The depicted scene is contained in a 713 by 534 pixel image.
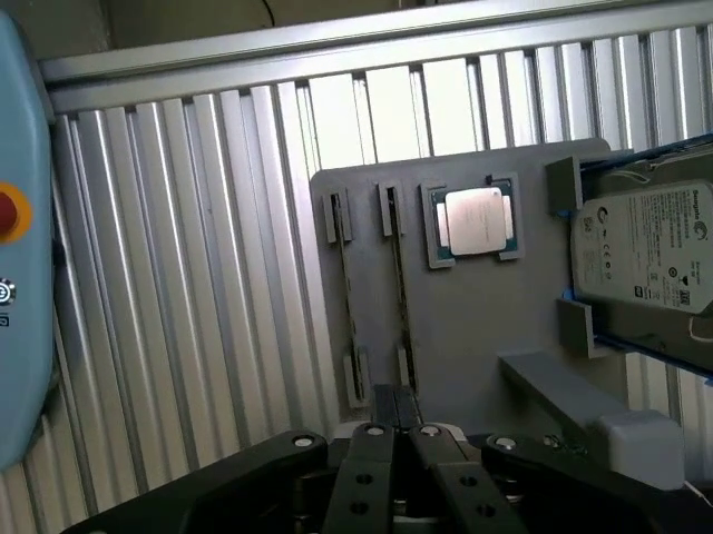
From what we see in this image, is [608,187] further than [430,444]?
Yes

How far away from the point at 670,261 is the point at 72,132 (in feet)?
1.244

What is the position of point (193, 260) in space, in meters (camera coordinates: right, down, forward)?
(-0.116, -0.008, 0.314)

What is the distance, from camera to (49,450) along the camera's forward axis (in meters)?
0.320

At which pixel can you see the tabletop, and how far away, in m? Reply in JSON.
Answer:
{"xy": [189, 289], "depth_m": 0.315}

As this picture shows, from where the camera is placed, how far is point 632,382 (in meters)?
0.319

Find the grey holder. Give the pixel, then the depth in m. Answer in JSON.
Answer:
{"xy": [479, 334], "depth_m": 0.307}

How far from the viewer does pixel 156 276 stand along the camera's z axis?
31.4 cm

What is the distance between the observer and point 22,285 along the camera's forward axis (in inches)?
10.76

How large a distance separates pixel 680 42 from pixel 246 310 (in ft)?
1.183

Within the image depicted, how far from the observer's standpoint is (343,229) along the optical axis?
0.281 metres

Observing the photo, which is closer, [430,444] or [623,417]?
[430,444]

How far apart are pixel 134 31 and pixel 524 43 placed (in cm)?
118.3

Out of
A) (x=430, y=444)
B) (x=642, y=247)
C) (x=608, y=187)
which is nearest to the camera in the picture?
(x=430, y=444)

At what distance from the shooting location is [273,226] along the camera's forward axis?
0.311 meters

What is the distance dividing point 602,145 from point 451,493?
0.299 metres

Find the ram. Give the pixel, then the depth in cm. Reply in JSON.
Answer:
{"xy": [400, 294], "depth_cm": 30.0}

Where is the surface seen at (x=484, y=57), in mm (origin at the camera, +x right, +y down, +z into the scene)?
(90, -150, 304)

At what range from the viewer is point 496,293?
305 mm

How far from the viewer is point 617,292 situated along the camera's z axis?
25.1 cm
